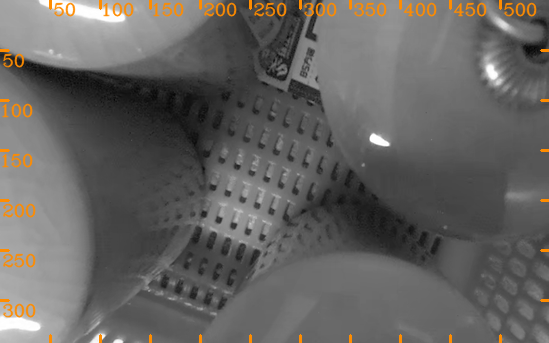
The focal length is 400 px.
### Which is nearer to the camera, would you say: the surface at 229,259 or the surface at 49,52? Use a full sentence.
The nearer to the camera, of the surface at 229,259 and the surface at 49,52, is the surface at 49,52.

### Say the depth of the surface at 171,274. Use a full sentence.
The photo places the surface at 171,274 at a depth of 186 mm.

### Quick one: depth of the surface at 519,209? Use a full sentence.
The distance between the camera and the surface at 519,209 comes out to 78 mm.

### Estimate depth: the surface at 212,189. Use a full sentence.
The z-distance from the camera to the surface at 212,189 is 183 mm.

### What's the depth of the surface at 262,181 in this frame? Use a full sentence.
The surface at 262,181 is at a depth of 178 mm.

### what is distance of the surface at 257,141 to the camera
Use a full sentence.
The distance between the camera and the surface at 257,141 comes out to 178 mm.

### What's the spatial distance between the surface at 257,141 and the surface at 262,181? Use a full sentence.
The distance of the surface at 257,141 from the surface at 262,181 is about 16 mm.

